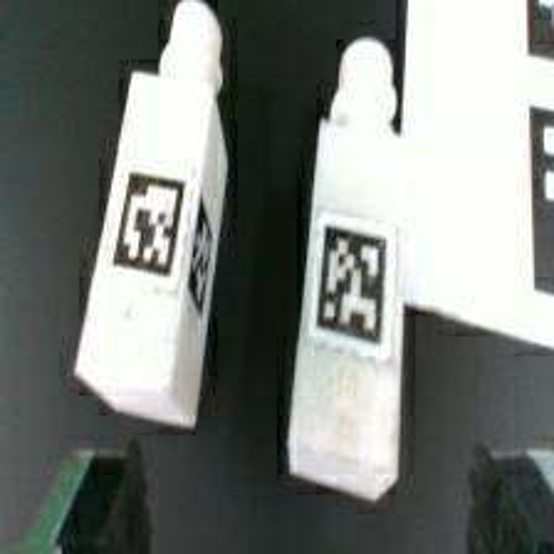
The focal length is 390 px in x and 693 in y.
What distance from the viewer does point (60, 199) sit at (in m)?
0.167

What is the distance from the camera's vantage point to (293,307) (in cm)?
15.1

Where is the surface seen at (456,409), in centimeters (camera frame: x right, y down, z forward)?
(6.3, 2.8, 14.1)

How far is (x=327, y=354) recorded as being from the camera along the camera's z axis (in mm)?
117

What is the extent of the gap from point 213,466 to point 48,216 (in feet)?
0.309

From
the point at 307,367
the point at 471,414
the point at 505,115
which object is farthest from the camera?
the point at 505,115

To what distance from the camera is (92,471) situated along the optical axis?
0.075 m

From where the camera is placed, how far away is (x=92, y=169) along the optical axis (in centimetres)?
16.9

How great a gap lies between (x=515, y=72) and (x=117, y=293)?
0.168 metres

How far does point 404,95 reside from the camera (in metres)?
0.169

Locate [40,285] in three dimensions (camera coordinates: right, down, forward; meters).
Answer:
(-0.097, 0.003, 0.159)

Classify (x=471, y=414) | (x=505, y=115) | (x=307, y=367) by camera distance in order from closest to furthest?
(x=307, y=367) → (x=471, y=414) → (x=505, y=115)

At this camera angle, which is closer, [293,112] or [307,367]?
[307,367]

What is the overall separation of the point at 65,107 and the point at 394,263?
0.149m

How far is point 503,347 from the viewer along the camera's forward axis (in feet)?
0.474

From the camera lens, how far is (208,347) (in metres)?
0.150

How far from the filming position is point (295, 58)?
0.579 ft

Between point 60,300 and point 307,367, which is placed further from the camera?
point 60,300

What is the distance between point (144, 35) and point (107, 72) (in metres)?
0.019

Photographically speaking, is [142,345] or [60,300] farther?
[60,300]

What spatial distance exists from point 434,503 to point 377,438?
0.126 feet

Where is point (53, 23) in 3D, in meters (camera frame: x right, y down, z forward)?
(-0.109, -0.067, 0.188)

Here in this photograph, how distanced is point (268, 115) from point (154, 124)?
0.172ft
